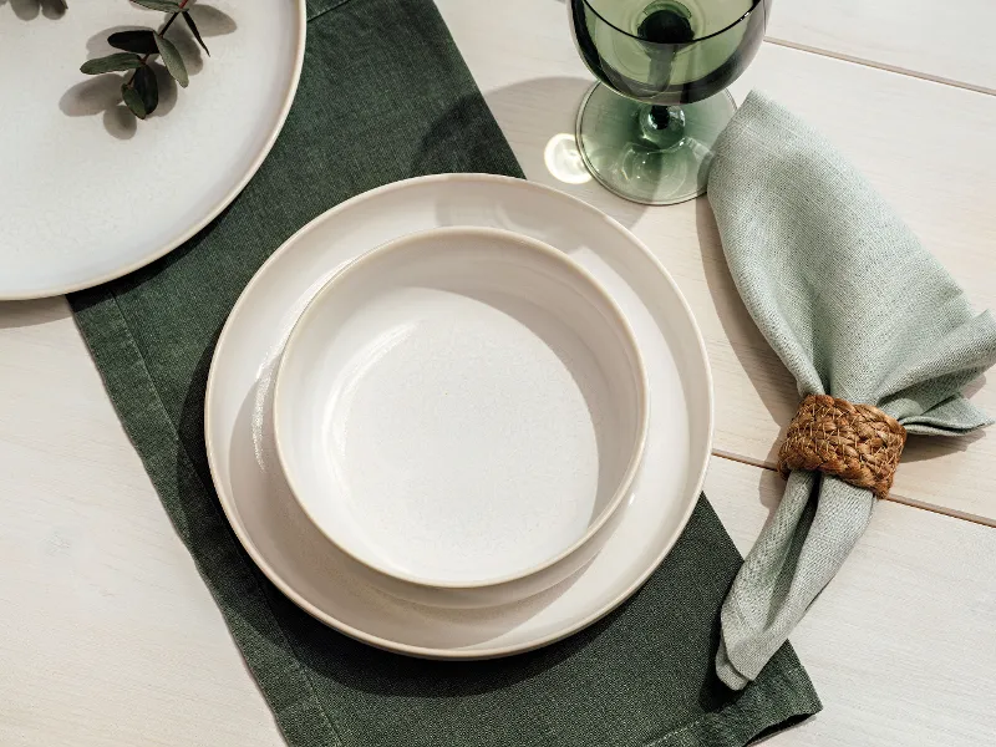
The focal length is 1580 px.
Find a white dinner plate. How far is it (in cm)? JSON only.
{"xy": [328, 563], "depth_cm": 80.1}
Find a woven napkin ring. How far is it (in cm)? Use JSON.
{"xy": [843, 442], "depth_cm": 80.6}
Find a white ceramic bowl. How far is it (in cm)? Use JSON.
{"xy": [461, 413], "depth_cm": 83.0}
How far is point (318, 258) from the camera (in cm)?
84.2
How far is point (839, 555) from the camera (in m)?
0.812
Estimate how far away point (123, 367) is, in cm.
86.4
